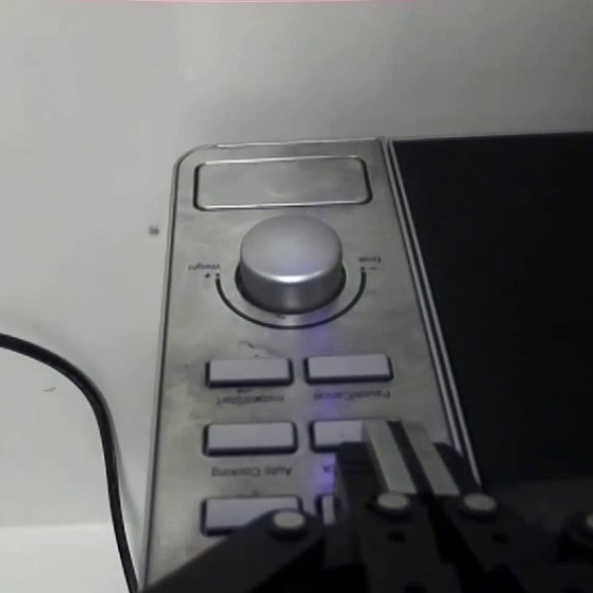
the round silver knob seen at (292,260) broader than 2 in no
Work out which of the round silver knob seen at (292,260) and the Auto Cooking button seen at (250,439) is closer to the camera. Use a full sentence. Comparing the round silver knob seen at (292,260) with the Auto Cooking button seen at (250,439), the nearer to the camera is the Auto Cooking button.
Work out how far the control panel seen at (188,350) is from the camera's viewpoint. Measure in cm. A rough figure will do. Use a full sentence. The camera sees the control panel seen at (188,350) at a depth of 20 cm.
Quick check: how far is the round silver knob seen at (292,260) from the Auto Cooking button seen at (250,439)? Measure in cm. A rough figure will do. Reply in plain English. Straight-line distance, the round silver knob seen at (292,260) to the Auto Cooking button seen at (250,439): 6 cm.
